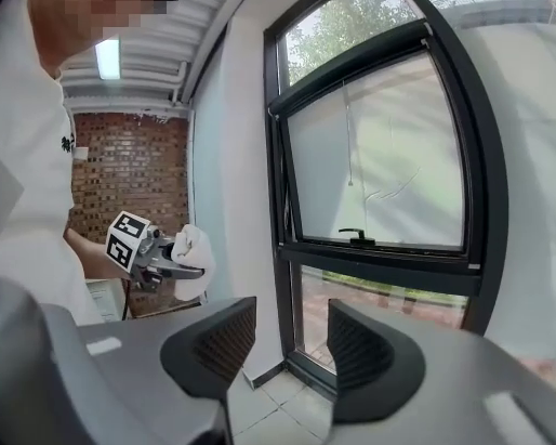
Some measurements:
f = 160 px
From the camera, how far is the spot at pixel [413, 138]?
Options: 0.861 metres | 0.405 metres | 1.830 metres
0.405 metres
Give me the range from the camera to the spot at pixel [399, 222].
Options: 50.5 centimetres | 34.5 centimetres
50.5 centimetres
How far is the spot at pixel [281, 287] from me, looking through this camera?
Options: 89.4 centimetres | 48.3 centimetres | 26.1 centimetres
89.4 centimetres
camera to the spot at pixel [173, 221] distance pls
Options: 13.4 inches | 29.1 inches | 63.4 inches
63.4 inches
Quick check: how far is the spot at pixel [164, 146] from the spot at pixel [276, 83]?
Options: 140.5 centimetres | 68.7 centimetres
140.5 centimetres
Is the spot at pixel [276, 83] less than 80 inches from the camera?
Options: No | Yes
Yes
